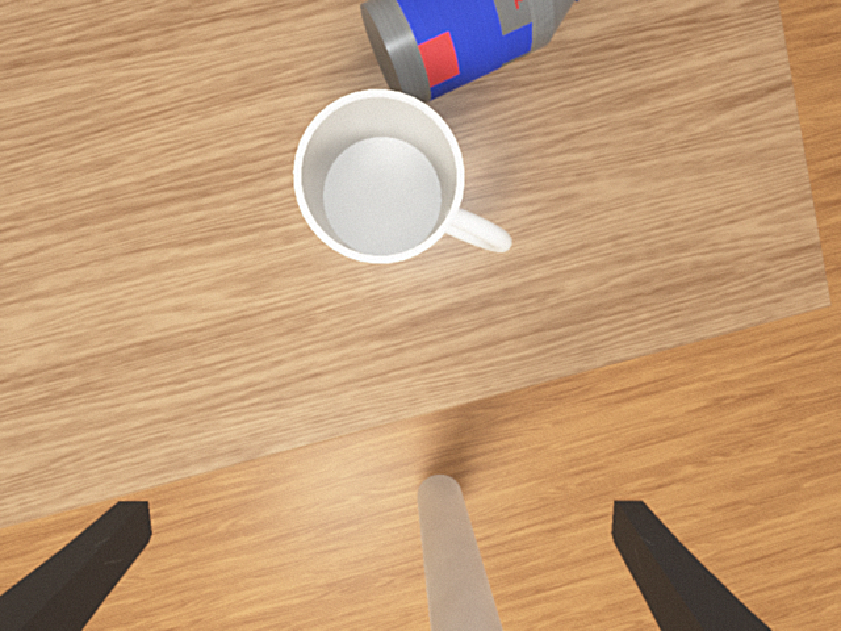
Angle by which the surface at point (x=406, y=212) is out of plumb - 90°
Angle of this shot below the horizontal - 83°
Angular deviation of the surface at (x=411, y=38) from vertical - 79°
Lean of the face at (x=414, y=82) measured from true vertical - 40°
